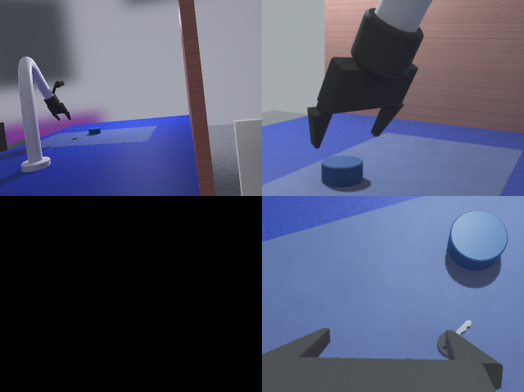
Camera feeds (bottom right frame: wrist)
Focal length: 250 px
how far away is the cylinder seen at <477, 240> from the camera in this shot
In inches, please. 10.3 in.
how far away is the spot at <335, 348> from the camera in this shot
In inches, please. 10.9 in.
how far away is the spot at <318, 316> from the camera in this shot
In inches, please. 11.4 in.
how far away is the spot at <397, 226> from the camera in this shot
In inches, please. 12.2 in.
how far away is the spot at <312, 196> from the camera in this shot
In inches, please. 13.2 in.
how far away is the spot at <346, 333> from the camera in this shot
In inches, please. 11.0 in.
Tell me how far into the scene the spot at <297, 332> sits, measured from the camera. In inches, please. 11.3 in.
At what distance from the camera does the spot at <360, 353> appear? In inches, please. 10.8 in.
